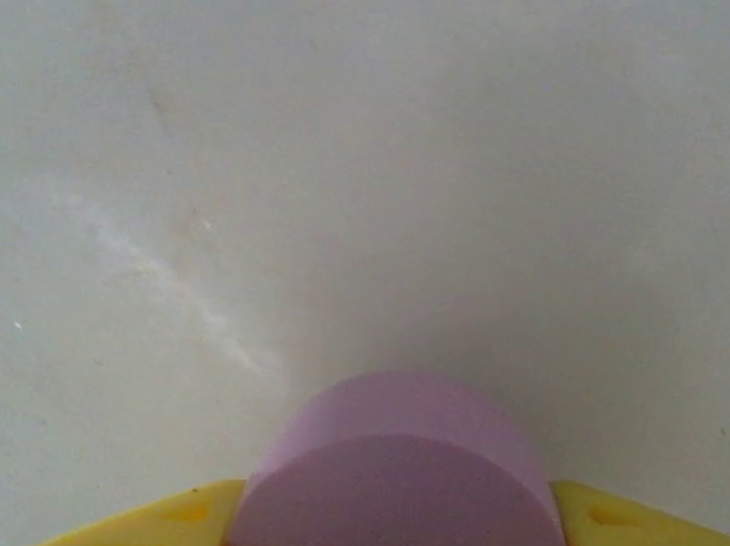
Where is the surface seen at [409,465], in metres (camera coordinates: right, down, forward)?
(0.005, 0.021, 0.072)

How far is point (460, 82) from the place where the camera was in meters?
0.093

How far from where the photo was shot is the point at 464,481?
0.233ft

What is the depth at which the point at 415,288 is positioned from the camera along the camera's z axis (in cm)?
10.1

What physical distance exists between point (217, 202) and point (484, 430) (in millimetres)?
55

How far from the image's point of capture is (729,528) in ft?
0.323

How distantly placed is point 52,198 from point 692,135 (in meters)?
0.101

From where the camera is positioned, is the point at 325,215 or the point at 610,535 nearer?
the point at 610,535

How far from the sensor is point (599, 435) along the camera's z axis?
10.0 centimetres

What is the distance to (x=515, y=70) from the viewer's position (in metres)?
0.091

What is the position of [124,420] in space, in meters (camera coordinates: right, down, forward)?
(-0.043, 0.027, 0.119)

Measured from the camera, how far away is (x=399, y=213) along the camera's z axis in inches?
3.90

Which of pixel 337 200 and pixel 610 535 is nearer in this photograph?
pixel 610 535

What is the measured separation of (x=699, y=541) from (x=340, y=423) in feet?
0.139

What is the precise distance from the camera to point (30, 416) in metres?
0.123

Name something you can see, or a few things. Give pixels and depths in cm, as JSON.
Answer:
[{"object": "rounded lilac case", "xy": [397, 465], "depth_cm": 7.2}]

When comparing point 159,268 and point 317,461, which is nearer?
point 317,461

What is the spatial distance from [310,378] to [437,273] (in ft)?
0.092
